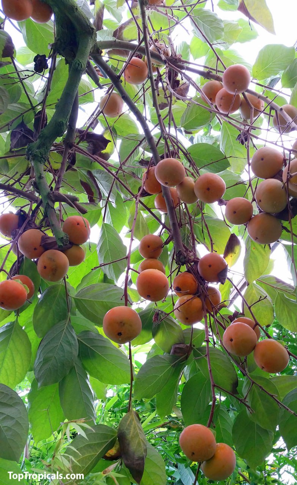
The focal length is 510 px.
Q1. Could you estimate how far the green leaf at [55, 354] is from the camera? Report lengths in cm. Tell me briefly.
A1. From the viewpoint of this photo, the green leaf at [55, 354] is 75.6 cm away.

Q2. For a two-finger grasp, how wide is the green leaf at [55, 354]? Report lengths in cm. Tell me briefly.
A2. The breadth of the green leaf at [55, 354] is about 5.8 cm.

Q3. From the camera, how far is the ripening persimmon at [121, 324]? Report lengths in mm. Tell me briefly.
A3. The distance between the lens and the ripening persimmon at [121, 324] is 697 mm.

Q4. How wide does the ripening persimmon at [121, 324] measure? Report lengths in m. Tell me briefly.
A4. The ripening persimmon at [121, 324] measures 0.053 m across.

